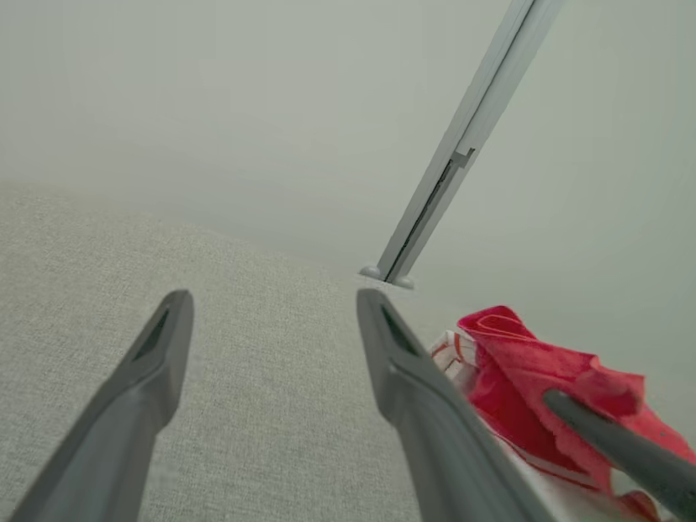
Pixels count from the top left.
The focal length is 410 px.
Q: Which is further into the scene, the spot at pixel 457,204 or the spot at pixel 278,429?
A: the spot at pixel 457,204
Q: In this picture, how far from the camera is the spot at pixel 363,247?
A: roughly 79.6 cm
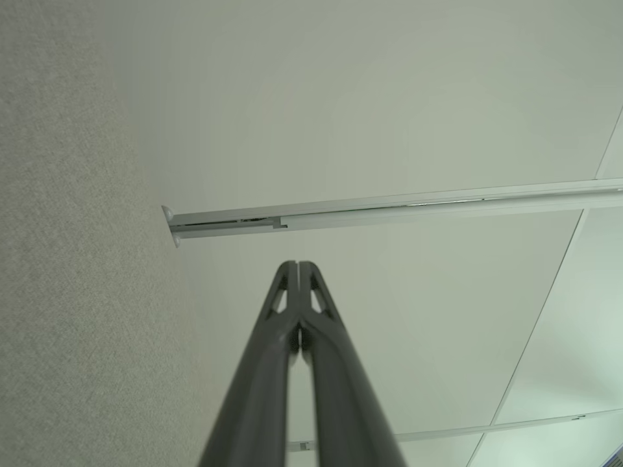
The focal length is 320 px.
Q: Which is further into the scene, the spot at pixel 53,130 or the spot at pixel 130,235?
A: the spot at pixel 130,235
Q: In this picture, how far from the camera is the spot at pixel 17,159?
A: roughly 17.1 cm
